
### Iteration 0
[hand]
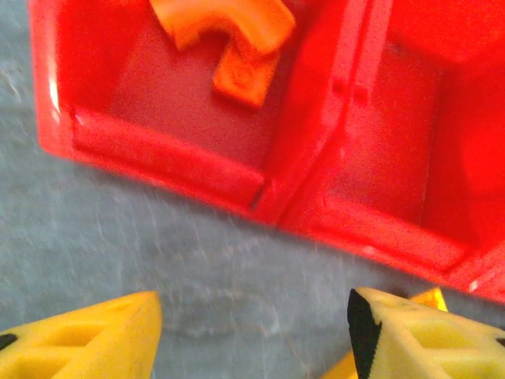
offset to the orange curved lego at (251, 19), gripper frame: Left by 2 mm, then up by 83 mm, then forward by 137 mm.

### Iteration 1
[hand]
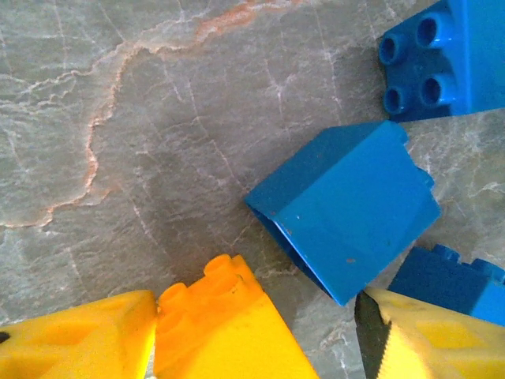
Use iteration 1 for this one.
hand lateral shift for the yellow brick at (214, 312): Left by 9 mm.
